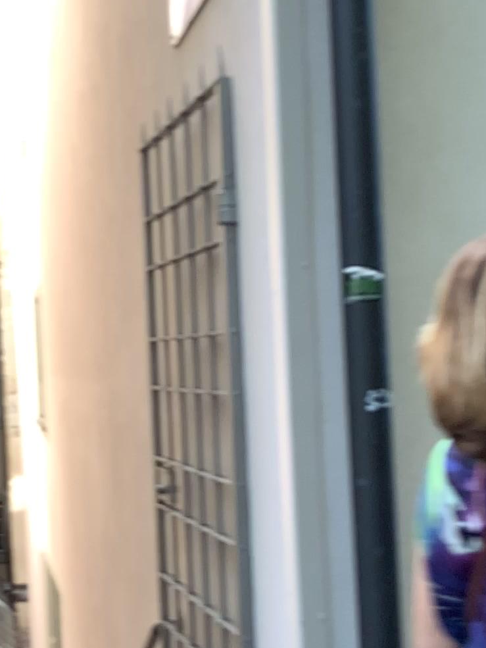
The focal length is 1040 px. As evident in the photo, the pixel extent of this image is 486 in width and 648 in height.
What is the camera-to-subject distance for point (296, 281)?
2.12 m

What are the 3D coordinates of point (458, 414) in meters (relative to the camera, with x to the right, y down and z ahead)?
(0.24, 0.10, 1.18)

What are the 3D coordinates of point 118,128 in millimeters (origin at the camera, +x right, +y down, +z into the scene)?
(-491, -766, 4121)

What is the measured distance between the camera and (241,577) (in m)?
2.50

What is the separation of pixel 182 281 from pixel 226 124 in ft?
1.92

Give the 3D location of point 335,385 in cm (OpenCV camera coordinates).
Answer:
(18, 12, 210)

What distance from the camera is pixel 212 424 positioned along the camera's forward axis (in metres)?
2.70

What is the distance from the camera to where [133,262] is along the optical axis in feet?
13.2

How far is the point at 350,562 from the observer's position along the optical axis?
2.11 m

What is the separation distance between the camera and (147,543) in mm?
4218

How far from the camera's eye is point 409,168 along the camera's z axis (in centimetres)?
230

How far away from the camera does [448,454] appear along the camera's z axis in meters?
1.26

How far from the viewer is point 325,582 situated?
2125mm
